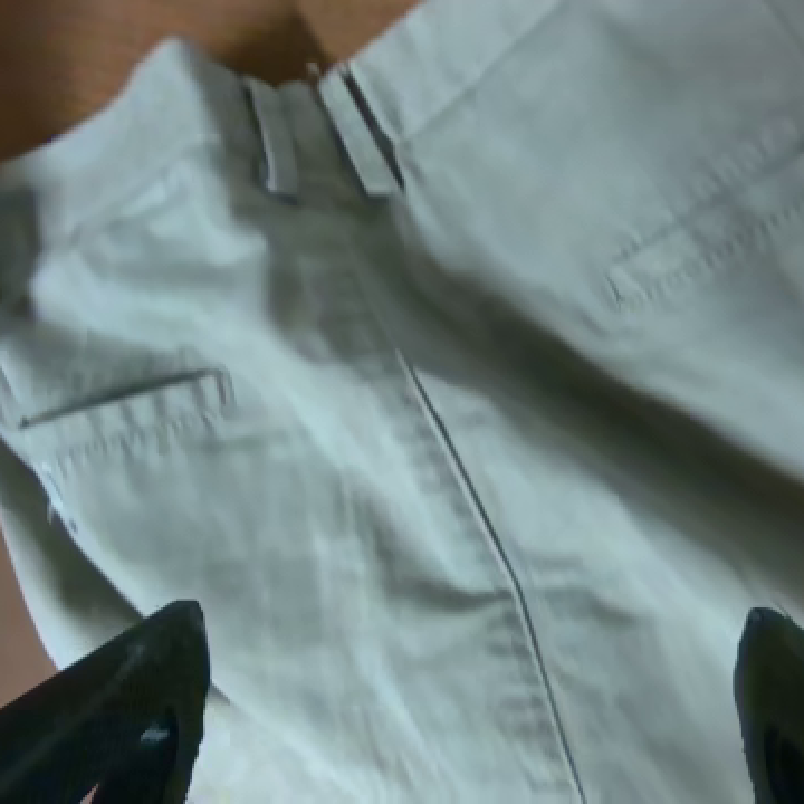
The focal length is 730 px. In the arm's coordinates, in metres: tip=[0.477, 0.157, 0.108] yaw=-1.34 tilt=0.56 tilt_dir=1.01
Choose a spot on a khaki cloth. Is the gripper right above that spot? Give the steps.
Khaki cloth: at (659, 336)
Where the gripper would land: (640, 516)
Gap right in the image ≈ 0.004 m
Gap up in the image ≈ 0.048 m
Image right, in the arm's axes = (cos(yaw), sin(yaw)) = (cos(-1.34), sin(-1.34)) = (0.229, -0.973)
Image up, in the arm's axes = (-sin(yaw), cos(yaw)) = (0.973, 0.229)
Move = gap right * image right + gap up * image up = 0.004 * (0.229, -0.973) + 0.048 * (0.973, 0.229) = (0.048, 0.007) m
Target = tip + move = (0.477, 0.157) + (0.048, 0.007) = (0.525, 0.164) m
Length of the move = sqrt(0.048^2 + 0.007^2) = 0.049 m
Lined up (within 0.02 m)? 0.049 >= 0.02, so no
